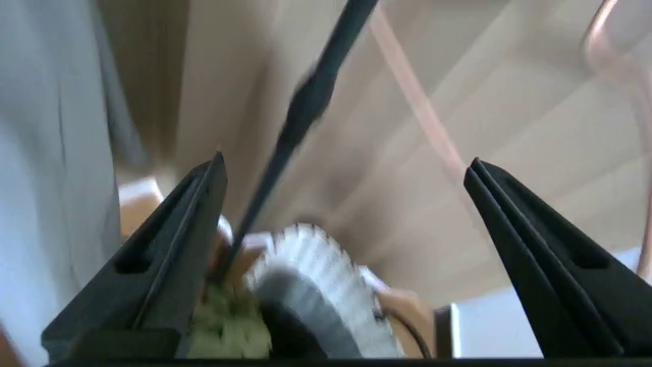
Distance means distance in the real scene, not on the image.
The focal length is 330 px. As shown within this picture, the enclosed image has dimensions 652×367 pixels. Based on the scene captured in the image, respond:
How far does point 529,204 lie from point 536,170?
60.8 cm

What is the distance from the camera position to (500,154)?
2.095ft

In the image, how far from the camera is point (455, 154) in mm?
671

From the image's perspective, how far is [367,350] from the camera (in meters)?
0.647

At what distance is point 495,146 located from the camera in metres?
0.628

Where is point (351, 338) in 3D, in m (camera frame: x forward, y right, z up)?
(0.685, 0.056, -0.322)

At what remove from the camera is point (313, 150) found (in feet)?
2.386

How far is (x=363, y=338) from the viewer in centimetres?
64.6

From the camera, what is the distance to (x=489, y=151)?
64.0cm

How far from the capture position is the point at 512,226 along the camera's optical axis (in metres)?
0.131

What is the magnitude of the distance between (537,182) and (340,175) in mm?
413

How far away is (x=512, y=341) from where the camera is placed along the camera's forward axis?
3.169 ft

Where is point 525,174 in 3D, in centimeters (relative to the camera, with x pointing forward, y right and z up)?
(65.2, 39.9, 2.0)

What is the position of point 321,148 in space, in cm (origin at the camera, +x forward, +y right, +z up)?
(71.8, -0.8, 7.9)
